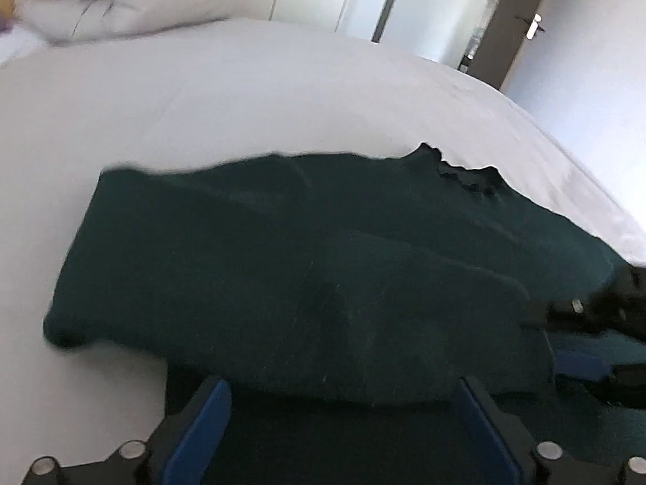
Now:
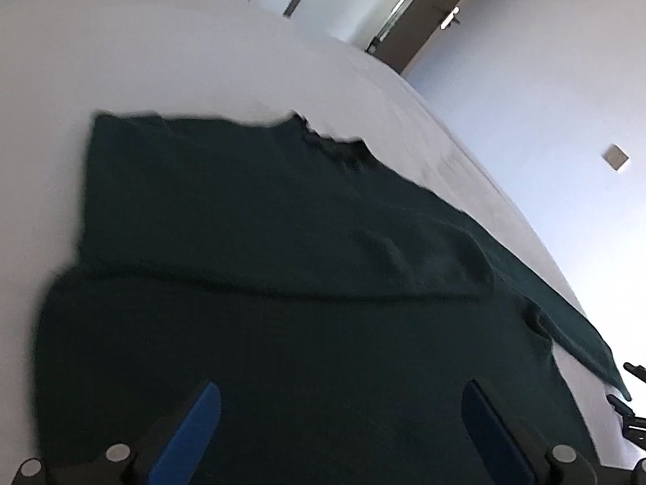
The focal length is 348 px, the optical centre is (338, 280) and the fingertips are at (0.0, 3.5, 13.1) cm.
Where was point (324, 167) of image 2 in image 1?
[464, 201]
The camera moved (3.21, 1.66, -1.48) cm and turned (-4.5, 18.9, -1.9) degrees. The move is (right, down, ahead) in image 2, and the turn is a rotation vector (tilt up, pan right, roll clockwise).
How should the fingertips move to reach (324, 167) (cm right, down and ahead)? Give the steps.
In image 1: (464, 201)
Lens distortion: too large to triangulate
Estimated depth ≈ 34.4 cm
Right of the camera ≈ -1.5 cm
Down from the camera ≈ -11.5 cm
From the fingertips = (right, down, depth) − fingertips = (-1.5, -11.5, 34.4) − (0.0, 3.5, 13.1) = (-1.5, -15.0, 21.3) cm
Is that point where the fingertips would close? no
